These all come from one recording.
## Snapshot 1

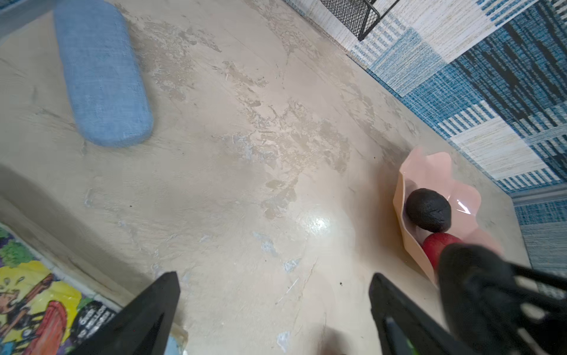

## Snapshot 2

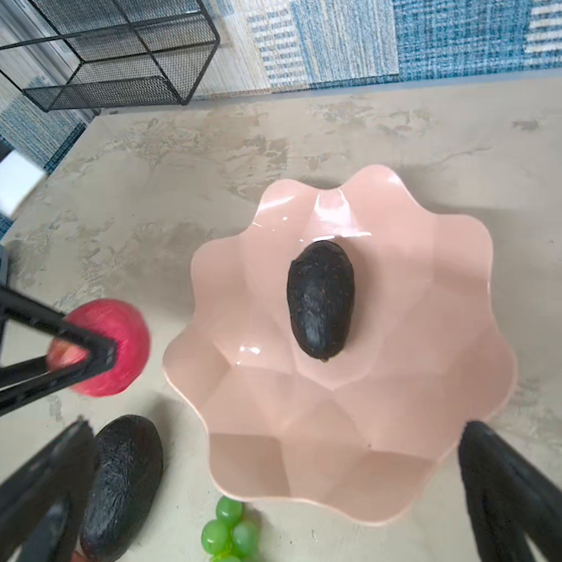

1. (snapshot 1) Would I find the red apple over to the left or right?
Right
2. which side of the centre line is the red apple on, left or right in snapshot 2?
Left
